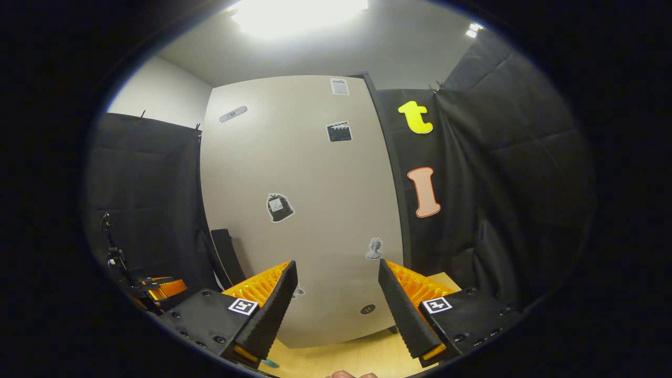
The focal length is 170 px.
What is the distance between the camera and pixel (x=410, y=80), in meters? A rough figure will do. 0.93 meters
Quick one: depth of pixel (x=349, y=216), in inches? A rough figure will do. 11 inches
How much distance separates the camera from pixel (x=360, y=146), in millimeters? 300 millimeters
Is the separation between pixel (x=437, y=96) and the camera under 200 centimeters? Yes
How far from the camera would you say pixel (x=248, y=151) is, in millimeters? 255 millimeters
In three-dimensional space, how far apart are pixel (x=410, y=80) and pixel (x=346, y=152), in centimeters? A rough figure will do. 124 centimeters
